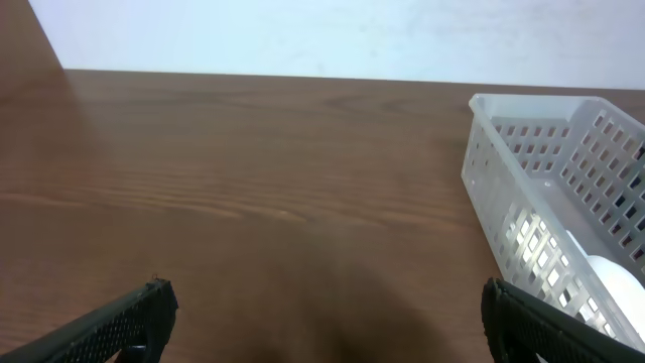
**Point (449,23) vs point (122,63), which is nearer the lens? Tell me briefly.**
Point (449,23) is nearer.

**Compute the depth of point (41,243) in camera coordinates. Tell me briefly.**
About 284 mm.

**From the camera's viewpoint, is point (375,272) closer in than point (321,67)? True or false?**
True.

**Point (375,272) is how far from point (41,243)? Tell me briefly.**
Roughly 291 mm.

